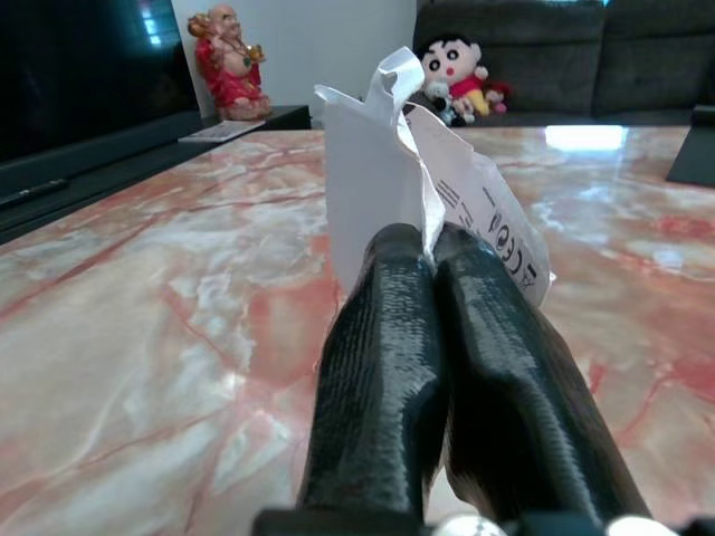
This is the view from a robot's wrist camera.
Tell which is farther away: the spot at (x=89, y=470) or the spot at (x=307, y=225).
[A] the spot at (x=89, y=470)
[B] the spot at (x=307, y=225)
Answer:
B
Would you say the spot at (x=55, y=304) sits under 20 centimetres away from the camera?
[A] Yes
[B] No
Answer:
B
Identify whichever of the spot at (x=604, y=241) and the spot at (x=592, y=322) lies farther from the camera.
[A] the spot at (x=604, y=241)
[B] the spot at (x=592, y=322)
Answer:
A
If I drew a straight line from the spot at (x=513, y=233) to the spot at (x=592, y=322), how long would it be?
[A] 11.0 centimetres
[B] 18.8 centimetres
[C] 32.3 centimetres
Answer:
B
Does the camera see the spot at (x=440, y=226) from a shorter distance than the spot at (x=513, y=233)?
[A] No
[B] Yes
Answer:
B
Find the distance between the spot at (x=604, y=241) and the spot at (x=307, y=225).
[A] 54.2 centimetres
[B] 26.5 centimetres
Answer:
B
What's the as-the-crow-flies distance from the spot at (x=55, y=304) to the spot at (x=89, y=470)?
[A] 14.0 centimetres
[B] 28.1 centimetres
[C] 19.9 centimetres
Answer:
C
